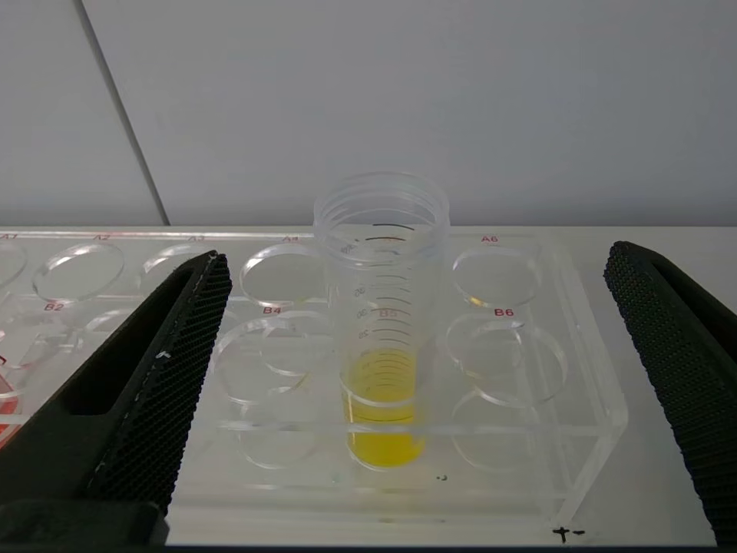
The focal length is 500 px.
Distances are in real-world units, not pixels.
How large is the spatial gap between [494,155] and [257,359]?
0.172 m

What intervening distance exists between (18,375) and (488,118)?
25.9 centimetres

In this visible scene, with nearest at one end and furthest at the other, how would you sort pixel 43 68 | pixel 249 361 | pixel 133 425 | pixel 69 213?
pixel 133 425 → pixel 249 361 → pixel 43 68 → pixel 69 213

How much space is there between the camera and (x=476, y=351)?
0.210 m

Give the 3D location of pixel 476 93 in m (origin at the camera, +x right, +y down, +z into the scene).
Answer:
(0.056, -0.095, 0.260)

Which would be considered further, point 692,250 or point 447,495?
point 692,250

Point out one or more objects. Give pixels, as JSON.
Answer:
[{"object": "yellow tube", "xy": [382, 322]}]

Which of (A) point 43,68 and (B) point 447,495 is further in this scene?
(A) point 43,68

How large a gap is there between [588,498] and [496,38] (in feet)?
0.680

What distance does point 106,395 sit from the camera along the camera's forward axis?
0.278 ft

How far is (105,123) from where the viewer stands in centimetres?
28.0

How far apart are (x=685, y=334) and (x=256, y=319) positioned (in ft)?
0.602

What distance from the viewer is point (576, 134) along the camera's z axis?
0.895ft

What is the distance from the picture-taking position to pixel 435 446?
0.186 metres

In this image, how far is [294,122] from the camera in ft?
0.901

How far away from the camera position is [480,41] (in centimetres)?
24.2

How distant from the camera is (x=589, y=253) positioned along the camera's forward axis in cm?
28.0

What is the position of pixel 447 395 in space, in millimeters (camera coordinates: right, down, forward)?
(32, 48, 199)
